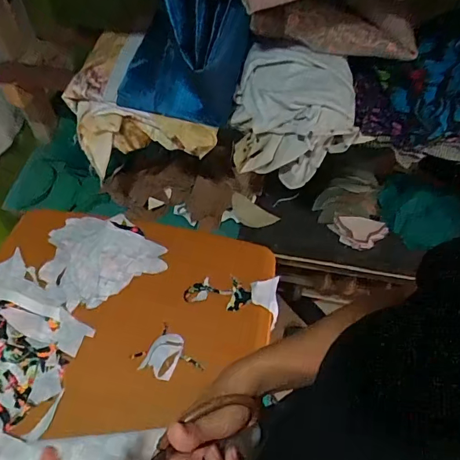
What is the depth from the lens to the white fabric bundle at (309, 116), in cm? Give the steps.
Edge pixels: (298, 45), (298, 188)
Actual span across the view ~ 22.8 cm
Span in the image = 188 - 45 = 143 px
Focal length ~ 430 px
Distance = focal length * actual span / span in the image = 430 * 22.8 / 143 = 68.6 cm
